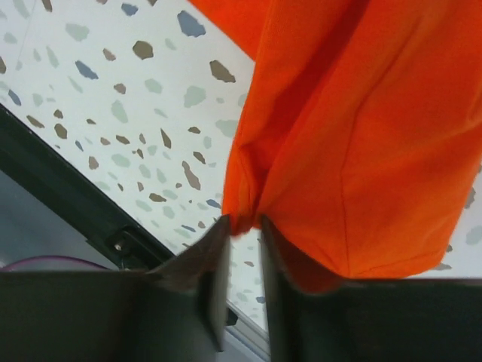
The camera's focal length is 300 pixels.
* **the orange cloth at column 357, row 150 approach-axis distance ahead of gripper:** 1.2 inches.
* **the orange cloth at column 357, row 150 L/R of the gripper:** Right.
